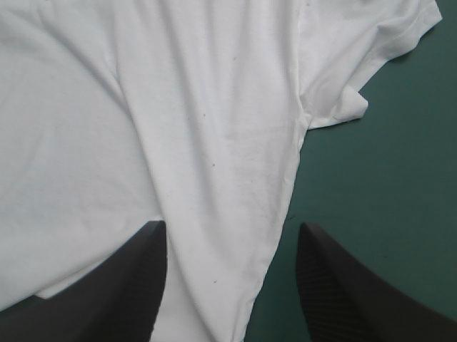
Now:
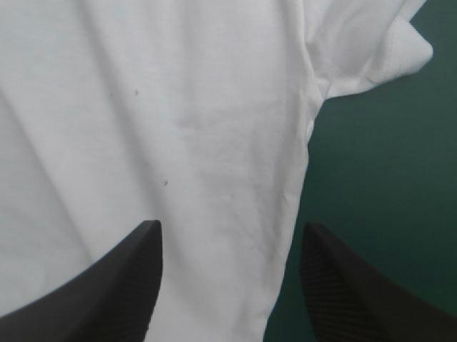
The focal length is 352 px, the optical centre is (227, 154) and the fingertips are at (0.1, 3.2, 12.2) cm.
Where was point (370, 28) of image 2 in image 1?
[333, 88]
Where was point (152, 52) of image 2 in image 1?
[215, 96]
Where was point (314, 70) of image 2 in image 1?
[303, 109]
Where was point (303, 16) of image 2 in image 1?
[298, 83]
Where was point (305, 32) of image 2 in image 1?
[299, 90]
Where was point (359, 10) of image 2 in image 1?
[327, 80]
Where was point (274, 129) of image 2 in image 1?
[280, 141]
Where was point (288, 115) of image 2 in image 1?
[288, 133]
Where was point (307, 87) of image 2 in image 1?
[299, 116]
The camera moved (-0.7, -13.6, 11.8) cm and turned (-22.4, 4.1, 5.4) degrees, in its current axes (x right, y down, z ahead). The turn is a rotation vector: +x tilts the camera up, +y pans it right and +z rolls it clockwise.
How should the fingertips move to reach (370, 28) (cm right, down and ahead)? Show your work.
Match in image 1: (333, 88)
Lens distortion: small
Corrected for the turn = (333, 88) rotated by (22.4, -4.1, -5.4) degrees = (307, -82)
Shift in y = -82 - 28 = -110 px
Pixels from centre = -82 - 154 = -236 px
Depth = (focal length · move down - pixels from centre · move ahead) / shift = (352 · (-13.6) - (-236) · 11.8) / (-110) = (-4787.2 - (-2784.8)) / (-110) = -2002.4 / (-110) = 18.2 cm
Right of the camera = (x - centre x) · depth / focal length = (370 - 227) · 18.2 / 352 = 7.4 cm
Down from the camera = (y - centre y) · depth / focal length = (28 - 154) · 18.2 / 352 = -6.5 cm
Offset = (right, down, depth) - fingertips = (7.4, -6.5, 18.2) - (0.1, 3.2, 12.2) = (7.3, -9.7, 6.0) cm
Would the fingertips close on that exact spot? no
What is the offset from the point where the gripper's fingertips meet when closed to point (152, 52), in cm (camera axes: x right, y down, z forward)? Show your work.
Match in image 1: (215, 96)
Lens distortion: small
Corrected for the turn = (215, 96) rotated by (22.4, -4.1, -5.4) degrees = (172, -62)
Shift in y = -62 - 52 = -114 px
Pixels from centre = -62 - 154 = -216 px
Depth = (focal length · move down - pixels from centre · move ahead) / shift = (352 · (-13.6) - (-216) · 11.8) / (-114) = (-4787.2 - (-2548.8)) / (-114) = -2238.4 / (-114) = 19.6 cm
Right of the camera = (x - centre x) · depth / focal length = (152 - 227) · 19.6 / 352 = -4.2 cm
Down from the camera = (y - centre y) · depth / focal length = (52 - 154) · 19.6 / 352 = -5.7 cm
Offset = (right, down, depth) - fingertips = (-4.2, -5.7, 19.6) - (0.1, 3.2, 12.2) = (-4.3, -8.9, 7.4) cm
Would the fingertips close on that exact spot? no
